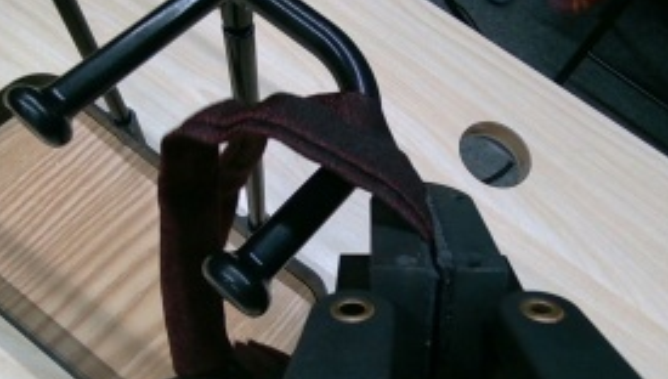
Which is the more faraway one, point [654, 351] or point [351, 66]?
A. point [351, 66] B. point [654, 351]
B
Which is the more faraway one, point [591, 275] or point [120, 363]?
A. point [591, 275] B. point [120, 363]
A
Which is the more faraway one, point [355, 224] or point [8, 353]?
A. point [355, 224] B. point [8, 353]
A
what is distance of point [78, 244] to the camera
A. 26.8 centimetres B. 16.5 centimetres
A
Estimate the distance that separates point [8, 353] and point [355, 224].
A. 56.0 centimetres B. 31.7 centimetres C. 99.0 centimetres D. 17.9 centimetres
D
